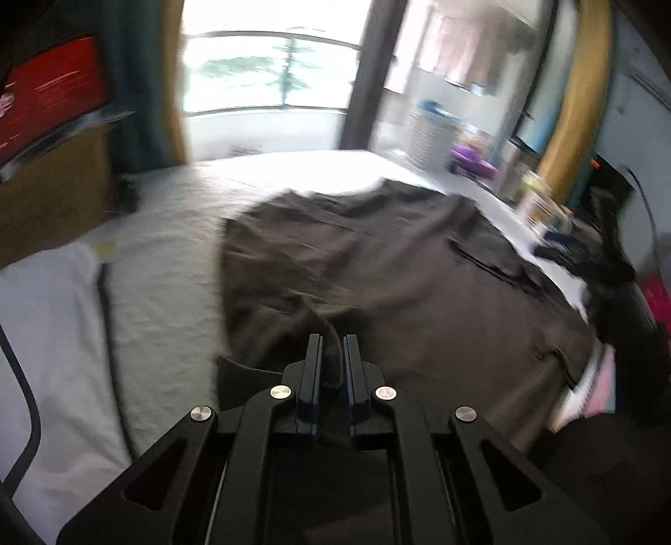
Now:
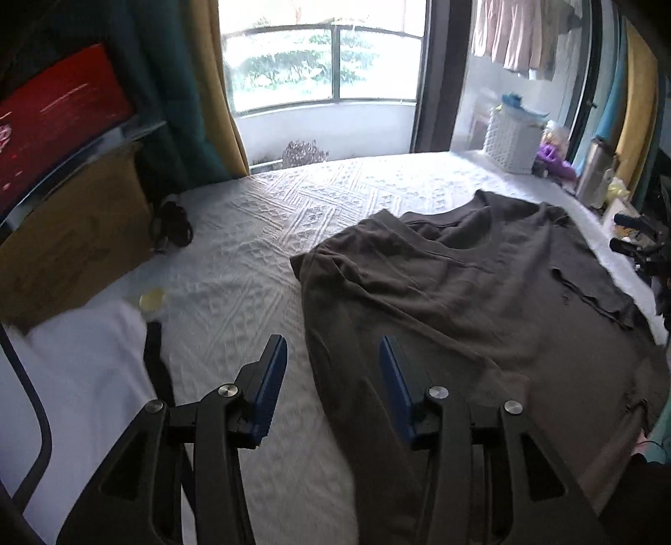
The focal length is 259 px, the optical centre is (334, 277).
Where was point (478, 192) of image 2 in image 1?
[385, 180]
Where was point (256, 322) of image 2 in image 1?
[182, 263]
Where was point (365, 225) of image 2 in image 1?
[275, 200]
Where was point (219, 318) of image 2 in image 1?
[155, 260]
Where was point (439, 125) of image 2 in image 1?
[362, 127]
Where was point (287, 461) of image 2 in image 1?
[194, 361]
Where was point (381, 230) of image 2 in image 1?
[286, 204]
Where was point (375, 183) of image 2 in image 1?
[293, 172]
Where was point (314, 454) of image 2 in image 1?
[215, 355]
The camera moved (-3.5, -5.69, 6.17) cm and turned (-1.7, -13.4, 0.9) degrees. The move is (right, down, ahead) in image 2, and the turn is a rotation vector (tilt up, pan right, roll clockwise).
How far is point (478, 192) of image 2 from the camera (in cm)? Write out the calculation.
Same point in image 1: (385, 180)
Lens distortion: too large to triangulate
Depth by eye ≈ 32.1 cm
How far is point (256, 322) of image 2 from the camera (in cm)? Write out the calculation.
Same point in image 1: (182, 263)
Lens distortion: too large to triangulate
Depth by eye ≈ 20.0 cm
